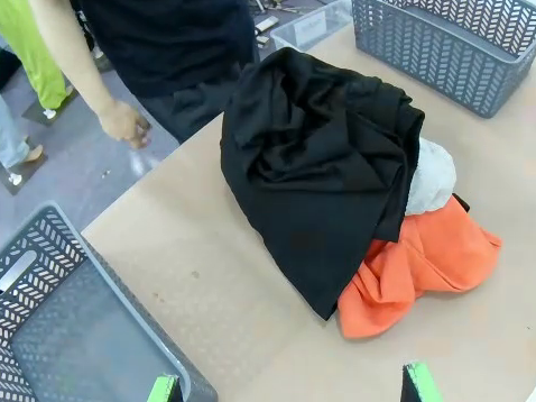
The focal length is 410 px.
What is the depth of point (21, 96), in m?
2.21
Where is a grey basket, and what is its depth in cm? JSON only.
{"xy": [441, 14], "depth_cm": 67.4}
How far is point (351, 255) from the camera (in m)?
0.39
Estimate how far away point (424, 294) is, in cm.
46.2
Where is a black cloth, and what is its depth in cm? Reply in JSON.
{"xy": [321, 145], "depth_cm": 37.6}
